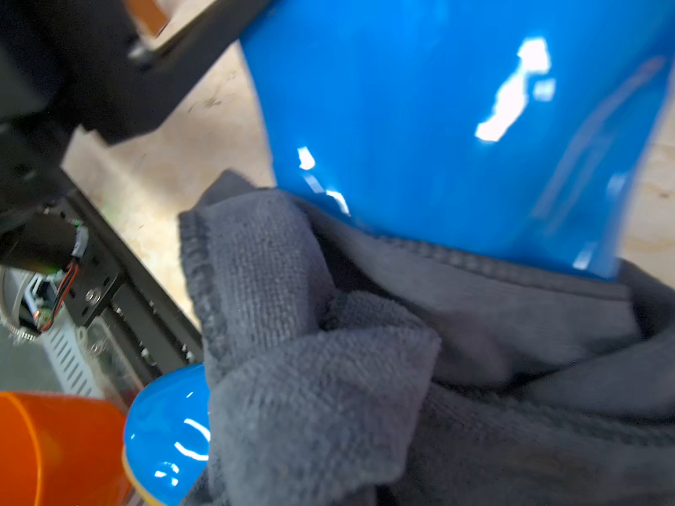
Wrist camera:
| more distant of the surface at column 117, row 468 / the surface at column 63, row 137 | The surface at column 117, row 468. |
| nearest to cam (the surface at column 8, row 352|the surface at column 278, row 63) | The surface at column 278, row 63. |
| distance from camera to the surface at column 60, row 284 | 29.3 cm. |
